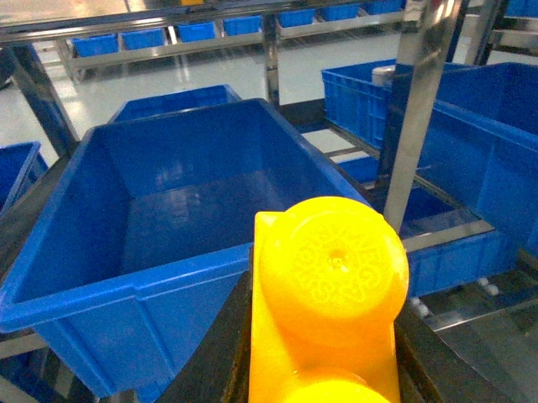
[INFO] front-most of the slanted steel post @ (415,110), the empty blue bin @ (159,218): the slanted steel post
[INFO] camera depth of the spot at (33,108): 98 cm
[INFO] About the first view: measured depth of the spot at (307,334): 7 cm
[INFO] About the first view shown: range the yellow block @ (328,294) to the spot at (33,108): 120 cm
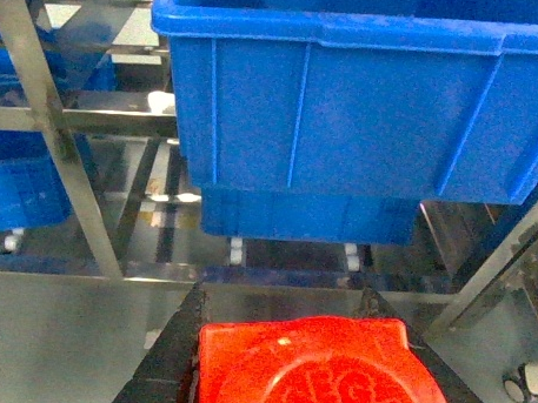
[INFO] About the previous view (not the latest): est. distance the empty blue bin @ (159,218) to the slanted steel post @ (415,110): 51 cm
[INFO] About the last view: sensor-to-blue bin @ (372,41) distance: 32 cm
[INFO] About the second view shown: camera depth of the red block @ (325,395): 7 cm
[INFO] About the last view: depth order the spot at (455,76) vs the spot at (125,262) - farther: the spot at (125,262)
